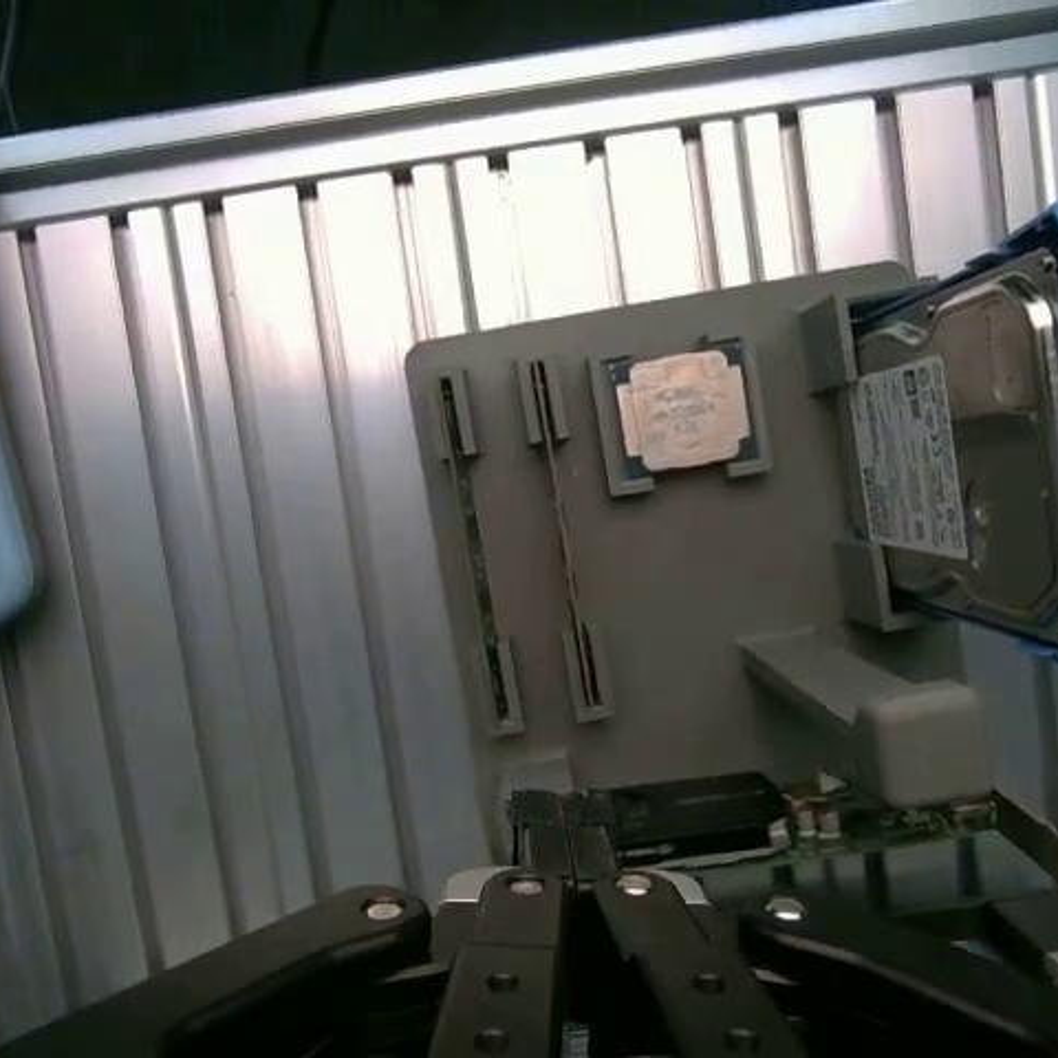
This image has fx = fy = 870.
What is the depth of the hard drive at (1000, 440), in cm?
24.0
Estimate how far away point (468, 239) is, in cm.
35.8
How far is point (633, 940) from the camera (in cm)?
9.3
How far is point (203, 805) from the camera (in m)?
0.373
